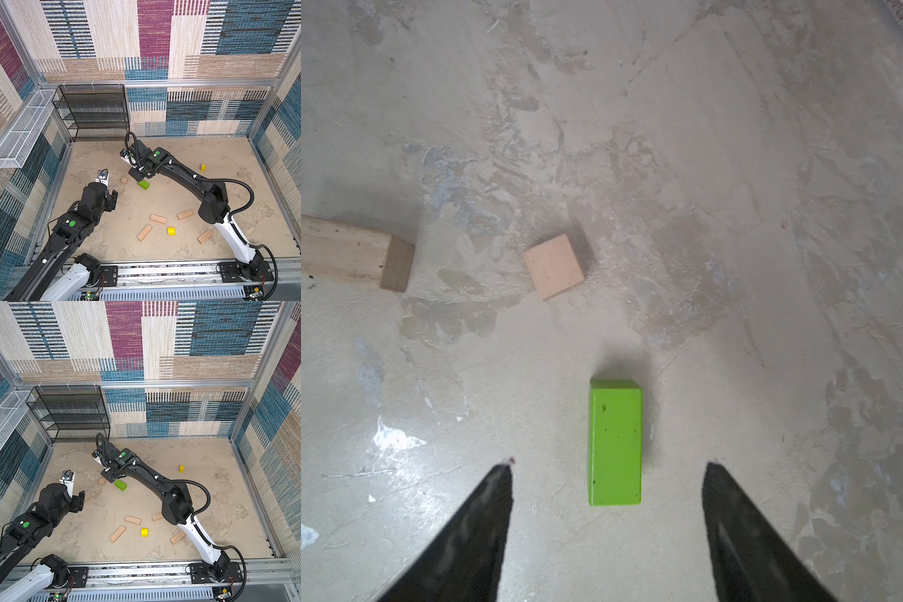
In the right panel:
width of the tan cube at pixel 554,267 (centimetres)?
Answer: 3.0 cm, roughly.
what is distance of the tan cube at pixel 554,267 to the camera
(in centimetres)
Answer: Depth: 20.4 cm.
Let me know the depth of the short tan plank at pixel 338,250. (in centimetres)
Answer: About 18.1 cm.
The short tan plank at pixel 338,250 is how far from the tan cube at pixel 554,267 (centimetres)?
Answer: Estimated: 11.4 cm.
